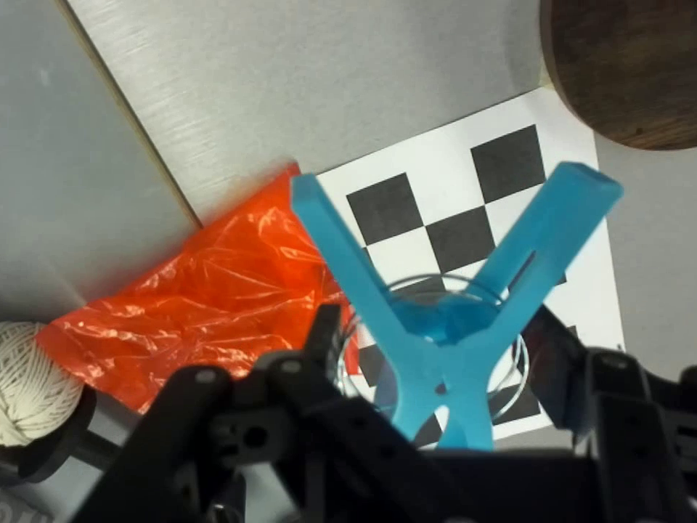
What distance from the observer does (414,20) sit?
28.5cm

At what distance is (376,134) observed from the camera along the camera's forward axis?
316 millimetres

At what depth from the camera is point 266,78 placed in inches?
11.64

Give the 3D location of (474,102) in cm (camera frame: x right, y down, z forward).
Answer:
(7.2, -9.2, 31.1)

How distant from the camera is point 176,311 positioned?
1.110 ft

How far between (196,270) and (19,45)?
0.505 feet

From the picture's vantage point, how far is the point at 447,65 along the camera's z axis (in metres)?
0.298

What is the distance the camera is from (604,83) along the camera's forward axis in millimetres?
295

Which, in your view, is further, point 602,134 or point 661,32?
point 602,134

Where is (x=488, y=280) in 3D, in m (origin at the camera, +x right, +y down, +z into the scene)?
(0.040, 0.005, 0.153)

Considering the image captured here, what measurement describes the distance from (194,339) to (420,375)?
23.7cm

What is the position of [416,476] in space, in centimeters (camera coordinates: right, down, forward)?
(1.0, 3.2, 8.1)

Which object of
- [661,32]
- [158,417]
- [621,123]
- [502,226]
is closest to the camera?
[158,417]

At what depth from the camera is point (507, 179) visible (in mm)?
336

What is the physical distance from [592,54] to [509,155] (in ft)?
0.222

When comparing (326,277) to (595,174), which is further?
(326,277)

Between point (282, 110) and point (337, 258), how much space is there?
190 millimetres

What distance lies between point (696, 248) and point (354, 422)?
1.188 feet

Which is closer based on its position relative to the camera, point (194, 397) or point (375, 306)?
point (194, 397)

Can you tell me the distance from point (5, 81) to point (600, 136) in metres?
0.341

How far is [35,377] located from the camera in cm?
31.2

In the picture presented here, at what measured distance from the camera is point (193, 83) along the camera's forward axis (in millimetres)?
294

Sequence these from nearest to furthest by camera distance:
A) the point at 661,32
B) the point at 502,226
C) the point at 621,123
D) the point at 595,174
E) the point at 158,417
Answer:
the point at 158,417
the point at 595,174
the point at 661,32
the point at 621,123
the point at 502,226
